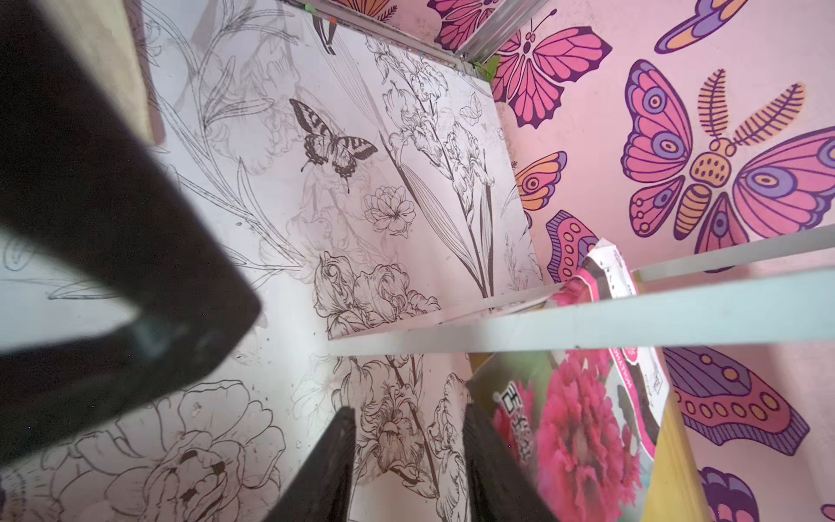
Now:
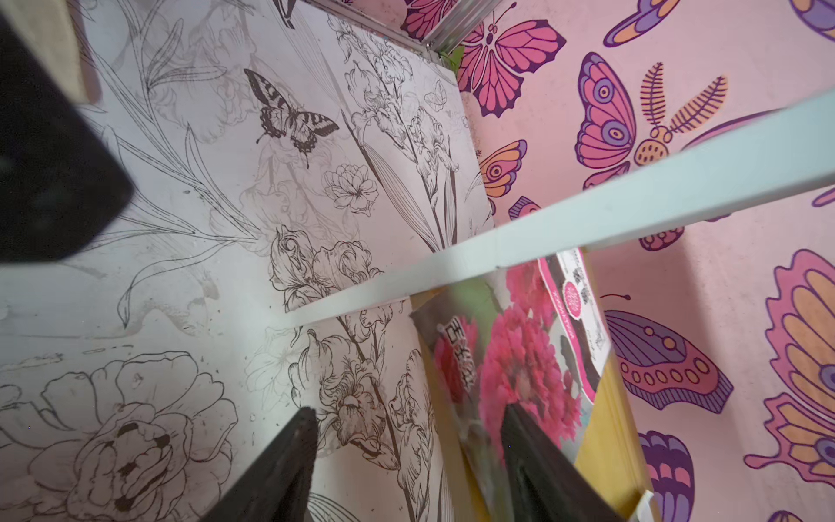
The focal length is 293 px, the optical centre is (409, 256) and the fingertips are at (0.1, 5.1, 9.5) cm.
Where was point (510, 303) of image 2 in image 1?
[565, 356]
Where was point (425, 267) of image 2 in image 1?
[486, 329]
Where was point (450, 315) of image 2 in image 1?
[507, 380]
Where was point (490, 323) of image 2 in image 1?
[545, 383]
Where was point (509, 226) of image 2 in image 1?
[591, 305]
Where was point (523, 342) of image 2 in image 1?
[579, 398]
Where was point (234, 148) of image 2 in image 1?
[281, 177]
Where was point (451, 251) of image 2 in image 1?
[519, 319]
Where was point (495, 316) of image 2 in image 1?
[551, 373]
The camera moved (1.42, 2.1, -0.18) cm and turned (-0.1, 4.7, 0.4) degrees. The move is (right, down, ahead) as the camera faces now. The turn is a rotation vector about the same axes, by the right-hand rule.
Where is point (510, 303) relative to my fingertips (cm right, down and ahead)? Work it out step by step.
Same point in image 1: (565, 356)
Lens distortion: small
Without the rotation = (565, 356) rotated by (0.1, -4.7, -0.4) degrees = (536, 351)
Shift in y = 351 - 303 = 48 px
Pixels from centre = 351 - 256 = 95 px
Depth = (focal length × move down - pixels from centre × move ahead) / shift = (293 × 2.1 - 95 × (-0.18)) / 48 = (615.3 - (-17.1)) / 48 = 632.4 / 48 = 13.2 cm
Right of the camera = (x - centre x) × depth / focal length = (510 - 409) × 13.2 / 293 = 4.6 cm
Down from the camera = (y - centre y) × depth / focal length = (303 - 256) × 13.2 / 293 = 2.1 cm
Offset = (right, down, depth) - fingertips = (4.6, 2.1, 13.2) - (0.1, 5.1, 9.5) = (4.5, -3.0, 3.7) cm
Would the fingertips close on that exact spot? no
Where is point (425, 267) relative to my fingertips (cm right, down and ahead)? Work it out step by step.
Same point in image 1: (486, 329)
Lens distortion: small
Without the rotation = (486, 329) rotated by (0.1, -4.7, -0.4) degrees = (461, 327)
Shift in y = 327 - 267 = 60 px
Pixels from centre = 327 - 256 = 71 px
Depth = (focal length × move down - pixels from centre × move ahead) / shift = (293 × 2.1 - 71 × (-0.18)) / 60 = (615.3 - (-12.78)) / 60 = 628.08 / 60 = 10.5 cm
Right of the camera = (x - centre x) × depth / focal length = (425 - 409) × 10.5 / 293 = 0.6 cm
Down from the camera = (y - centre y) × depth / focal length = (267 - 256) × 10.5 / 293 = 0.4 cm
Offset = (right, down, depth) - fingertips = (0.6, 0.4, 10.5) - (0.1, 5.1, 9.5) = (0.5, -4.7, 1.0) cm
Would the fingertips close on that exact spot? no
